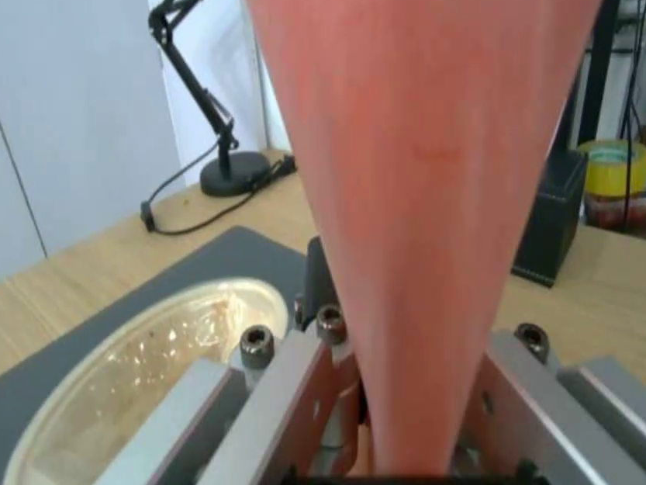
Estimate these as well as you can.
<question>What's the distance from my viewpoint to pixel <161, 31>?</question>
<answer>The distance between the lens and pixel <161, 31> is 750 mm.</answer>
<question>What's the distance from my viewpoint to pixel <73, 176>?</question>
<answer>The distance between the lens and pixel <73, 176> is 977 mm.</answer>
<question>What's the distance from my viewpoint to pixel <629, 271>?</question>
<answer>The distance between the lens and pixel <629, 271> is 446 mm.</answer>
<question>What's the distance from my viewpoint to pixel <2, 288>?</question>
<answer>The distance between the lens and pixel <2, 288> is 575 mm.</answer>
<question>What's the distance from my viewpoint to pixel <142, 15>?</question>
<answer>The distance between the lens and pixel <142, 15> is 1037 mm.</answer>
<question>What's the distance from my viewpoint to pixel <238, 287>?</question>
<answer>The distance between the lens and pixel <238, 287> is 374 mm.</answer>
